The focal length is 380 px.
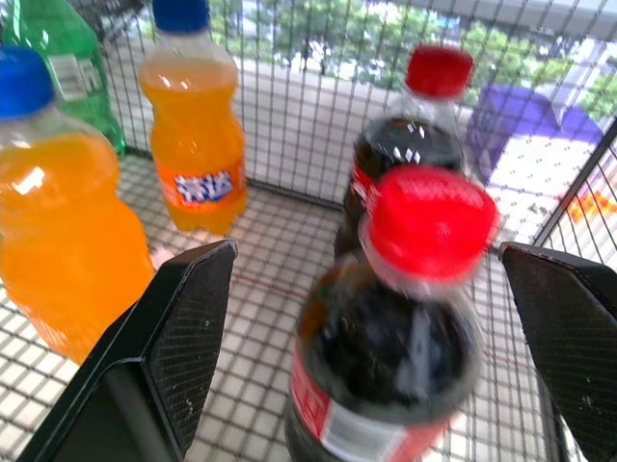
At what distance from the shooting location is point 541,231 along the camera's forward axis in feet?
1.085

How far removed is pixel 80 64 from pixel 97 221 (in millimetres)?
213

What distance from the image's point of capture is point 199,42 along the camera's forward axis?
23.4cm

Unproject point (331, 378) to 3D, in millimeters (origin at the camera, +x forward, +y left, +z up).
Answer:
(117, -9, -46)

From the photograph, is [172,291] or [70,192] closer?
[172,291]

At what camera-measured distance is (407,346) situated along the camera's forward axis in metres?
0.108

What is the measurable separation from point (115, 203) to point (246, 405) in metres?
0.130

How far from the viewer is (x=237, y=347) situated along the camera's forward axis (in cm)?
23.8

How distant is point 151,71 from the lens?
0.226 meters

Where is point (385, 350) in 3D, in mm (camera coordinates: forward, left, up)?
(109, -24, -35)

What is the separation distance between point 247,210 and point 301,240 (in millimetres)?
58

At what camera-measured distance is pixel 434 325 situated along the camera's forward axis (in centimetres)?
10.9

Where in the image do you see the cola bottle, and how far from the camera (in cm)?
[395,328], 10.9 cm

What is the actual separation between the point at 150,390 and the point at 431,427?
89 mm

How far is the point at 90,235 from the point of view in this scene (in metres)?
0.168

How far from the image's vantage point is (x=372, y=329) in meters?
0.111

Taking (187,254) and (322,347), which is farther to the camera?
(322,347)

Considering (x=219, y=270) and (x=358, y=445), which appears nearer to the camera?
(x=219, y=270)
